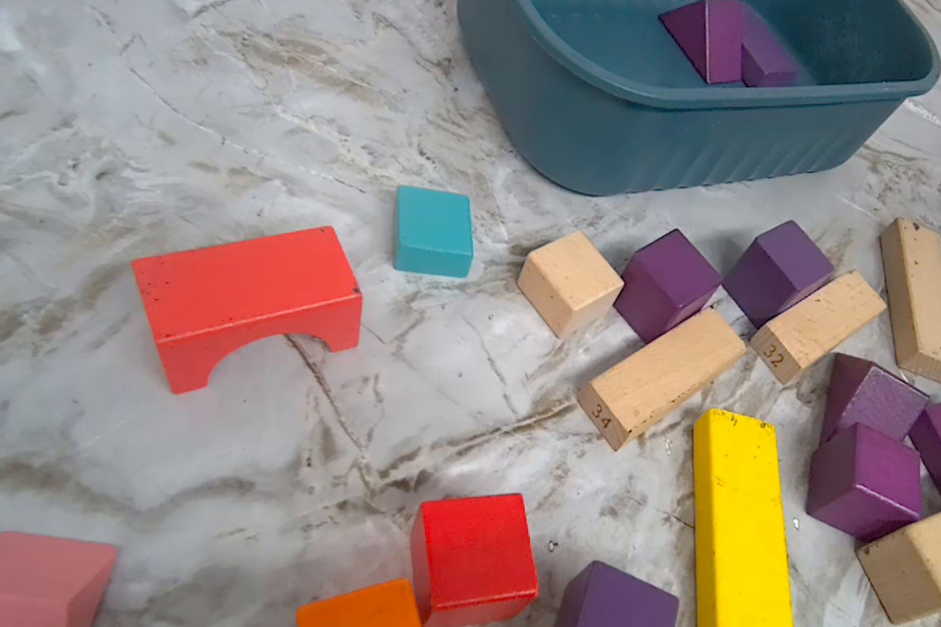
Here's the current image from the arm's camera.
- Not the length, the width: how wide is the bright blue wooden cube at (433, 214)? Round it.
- 3 cm.
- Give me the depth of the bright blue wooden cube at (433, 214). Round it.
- 24 cm.
